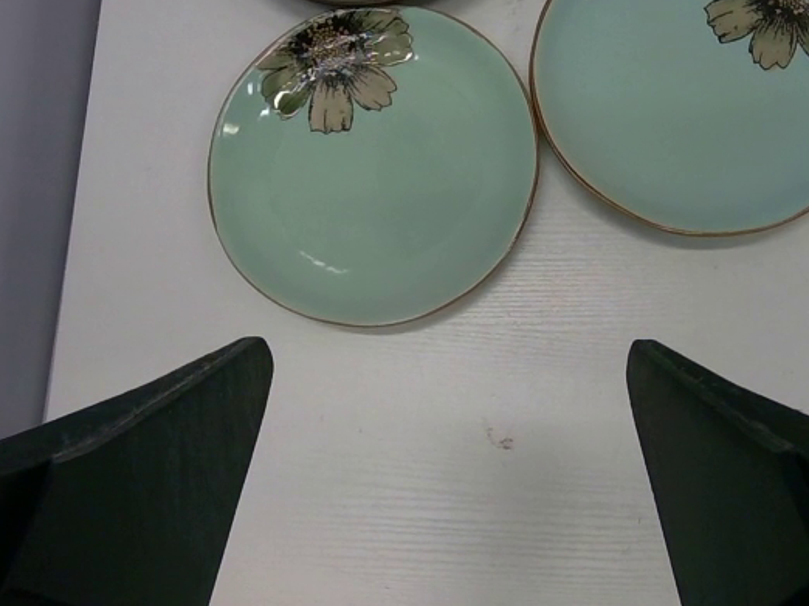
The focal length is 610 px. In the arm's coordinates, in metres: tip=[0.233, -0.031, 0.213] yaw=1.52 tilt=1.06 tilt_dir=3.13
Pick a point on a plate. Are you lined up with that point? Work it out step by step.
Plate: at (705, 76)
Where the gripper would land if lowered straight down: (489, 372)
Gap right in the picture: about 0.130 m
Gap up in the picture: about 0.174 m
Picture right, in the arm's axes = (cos(yaw), sin(yaw)) = (cos(1.52), sin(1.52)) = (0.051, 0.999)
Picture up, in the arm's axes = (-sin(yaw), cos(yaw)) = (-0.999, 0.051)
Move = gap right * picture right + gap up * picture up = 0.130 * (0.051, 0.999) + 0.174 * (-0.999, 0.051) = (-0.167, 0.139) m
Goal = tip + move = (0.233, -0.031) + (-0.167, 0.139) = (0.066, 0.108) m
Length of the move = sqrt((-0.167)^2 + 0.139^2) = 0.217 m
Lined up (within 0.02 m)? 0.217 >= 0.02, so no
